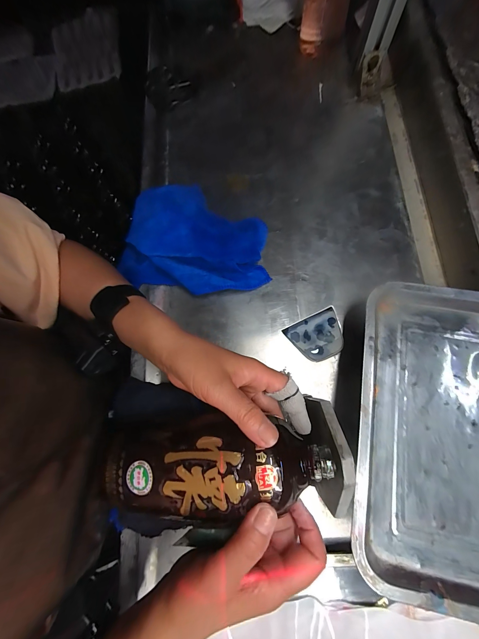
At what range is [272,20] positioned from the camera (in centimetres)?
57.6

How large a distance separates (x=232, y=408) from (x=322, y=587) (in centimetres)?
26.8

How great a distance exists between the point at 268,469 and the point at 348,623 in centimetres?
25.4

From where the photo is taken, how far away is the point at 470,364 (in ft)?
0.945

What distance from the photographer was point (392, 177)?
0.424 metres

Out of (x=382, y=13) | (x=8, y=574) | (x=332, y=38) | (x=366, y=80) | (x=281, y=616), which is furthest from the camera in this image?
(x=332, y=38)

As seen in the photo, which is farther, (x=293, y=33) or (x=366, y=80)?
(x=293, y=33)

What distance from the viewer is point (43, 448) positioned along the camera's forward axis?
0.196 meters

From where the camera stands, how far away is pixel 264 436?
0.189 metres

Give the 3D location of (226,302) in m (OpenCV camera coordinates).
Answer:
(-0.019, -0.025, 0.371)

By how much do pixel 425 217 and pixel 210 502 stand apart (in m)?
0.525

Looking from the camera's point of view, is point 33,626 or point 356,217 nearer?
point 33,626

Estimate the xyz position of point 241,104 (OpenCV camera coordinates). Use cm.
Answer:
(0.3, -42.5, 49.8)

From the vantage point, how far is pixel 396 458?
0.864 feet

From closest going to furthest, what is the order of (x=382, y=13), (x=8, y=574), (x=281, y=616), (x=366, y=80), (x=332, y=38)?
(x=8, y=574), (x=281, y=616), (x=382, y=13), (x=366, y=80), (x=332, y=38)

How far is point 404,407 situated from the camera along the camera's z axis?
0.907 ft

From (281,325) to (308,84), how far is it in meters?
0.523

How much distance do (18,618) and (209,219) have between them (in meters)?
0.411

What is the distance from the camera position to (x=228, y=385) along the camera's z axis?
20.0 cm

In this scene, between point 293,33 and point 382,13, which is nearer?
point 382,13

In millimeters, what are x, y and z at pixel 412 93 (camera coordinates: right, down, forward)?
(343, -449, 502)

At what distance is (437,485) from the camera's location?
257 millimetres

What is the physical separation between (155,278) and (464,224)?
0.449 m
